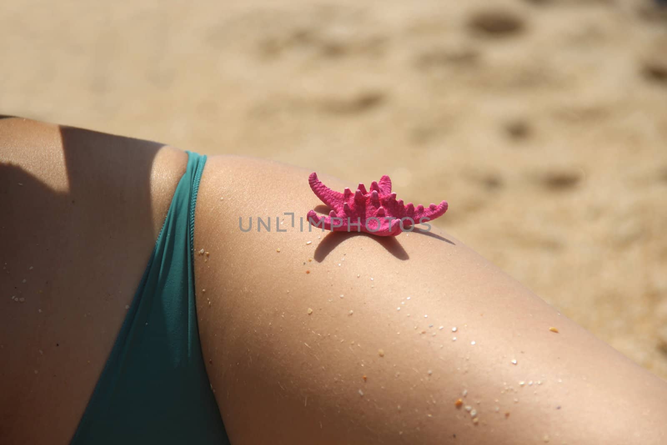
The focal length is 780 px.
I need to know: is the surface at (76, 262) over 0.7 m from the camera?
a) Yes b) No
b) No
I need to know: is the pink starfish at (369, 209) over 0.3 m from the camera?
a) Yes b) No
a) Yes
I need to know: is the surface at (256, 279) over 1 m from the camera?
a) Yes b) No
b) No
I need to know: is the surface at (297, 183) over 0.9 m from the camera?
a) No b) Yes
a) No
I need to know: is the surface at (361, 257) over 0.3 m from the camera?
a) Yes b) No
a) Yes
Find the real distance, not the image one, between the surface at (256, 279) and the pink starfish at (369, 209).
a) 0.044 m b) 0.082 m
b) 0.082 m
